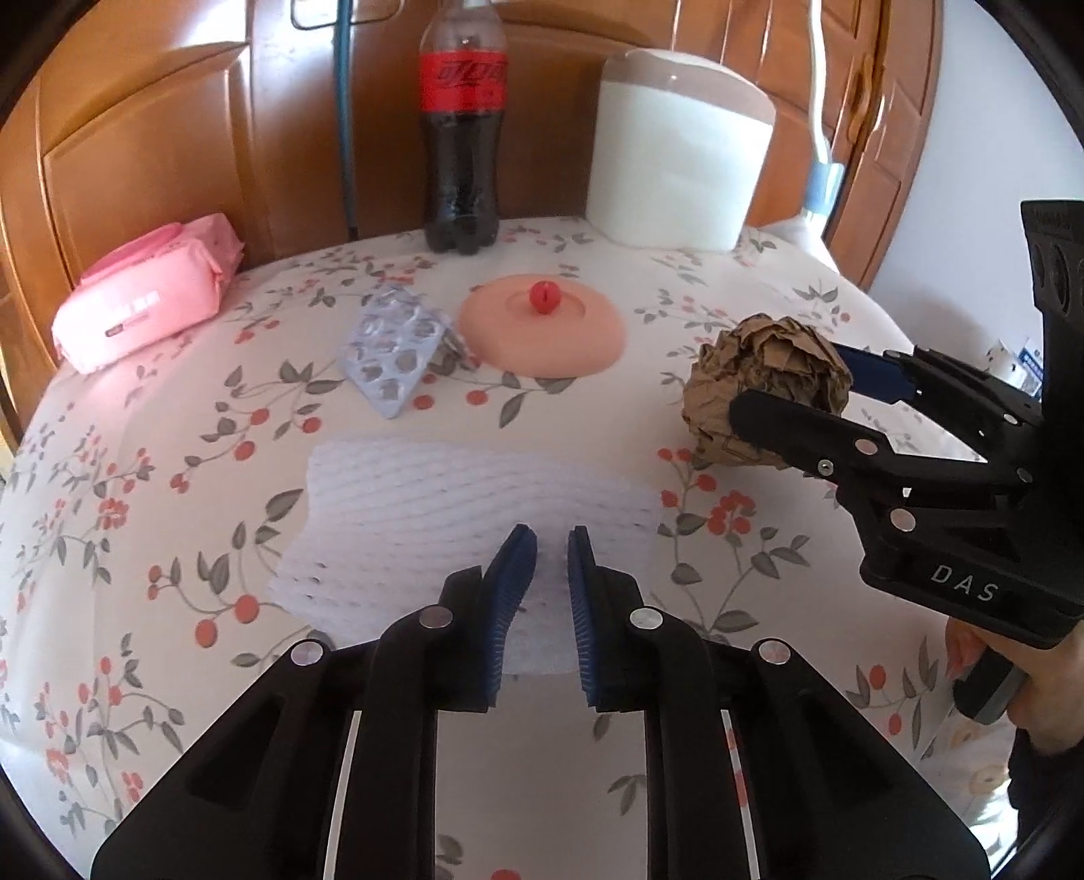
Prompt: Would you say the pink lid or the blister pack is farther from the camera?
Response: pink lid

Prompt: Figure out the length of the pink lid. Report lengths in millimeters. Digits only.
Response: 97

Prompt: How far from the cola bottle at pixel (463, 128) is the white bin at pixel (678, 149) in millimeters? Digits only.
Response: 177

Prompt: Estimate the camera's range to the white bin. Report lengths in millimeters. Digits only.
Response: 271

